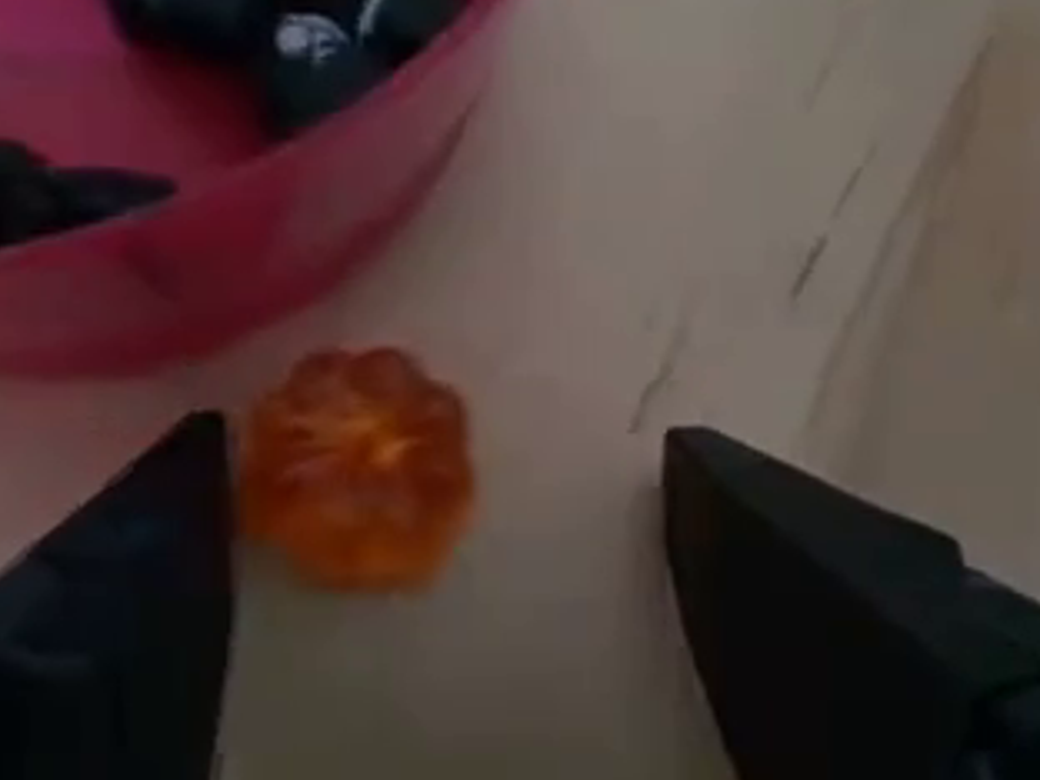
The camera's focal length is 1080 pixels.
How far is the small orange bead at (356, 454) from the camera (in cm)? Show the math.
Physical size ~ 2.3 cm
Opposite edges: (356, 355), (356, 588)
Size in pixels = 588 - 355 = 233 px
Distance = focal length * physical size / size in pixels = 1080 * 2.3 / 233 = 10.7 cm
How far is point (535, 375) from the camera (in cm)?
12.3
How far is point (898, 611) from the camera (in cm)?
6.6
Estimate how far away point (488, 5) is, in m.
0.091
